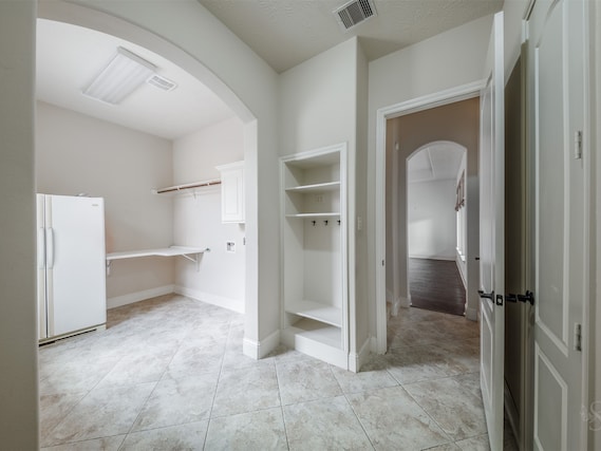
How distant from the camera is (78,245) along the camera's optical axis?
8.71ft

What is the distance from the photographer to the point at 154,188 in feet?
13.2

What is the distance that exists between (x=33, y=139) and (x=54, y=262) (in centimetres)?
263

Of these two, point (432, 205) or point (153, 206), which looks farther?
point (432, 205)

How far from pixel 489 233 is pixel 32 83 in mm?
2199

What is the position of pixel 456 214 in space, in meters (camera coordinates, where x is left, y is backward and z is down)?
(-6.10, -8.44, -0.41)

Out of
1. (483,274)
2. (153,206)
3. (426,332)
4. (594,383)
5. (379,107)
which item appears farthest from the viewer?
(153,206)

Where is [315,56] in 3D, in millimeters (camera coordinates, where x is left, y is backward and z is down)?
(-151, -2163, -1677)

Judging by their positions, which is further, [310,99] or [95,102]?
[95,102]

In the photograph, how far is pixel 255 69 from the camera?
84.5 inches

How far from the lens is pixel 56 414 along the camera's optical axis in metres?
1.54

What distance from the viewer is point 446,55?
6.16 ft

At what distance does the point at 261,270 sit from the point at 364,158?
1.50m

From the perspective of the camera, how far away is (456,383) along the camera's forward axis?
175 cm

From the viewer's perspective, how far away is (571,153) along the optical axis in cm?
75

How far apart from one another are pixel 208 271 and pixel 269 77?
301cm

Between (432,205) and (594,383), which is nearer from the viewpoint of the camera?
(594,383)

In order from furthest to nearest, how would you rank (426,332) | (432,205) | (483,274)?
(432,205), (426,332), (483,274)

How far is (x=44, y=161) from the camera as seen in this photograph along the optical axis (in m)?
2.95

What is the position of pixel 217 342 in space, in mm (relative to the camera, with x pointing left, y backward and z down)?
(934, -2461, 1320)

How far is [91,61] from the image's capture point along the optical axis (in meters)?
2.29

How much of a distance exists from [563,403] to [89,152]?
515 cm

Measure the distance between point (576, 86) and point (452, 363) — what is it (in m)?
2.21
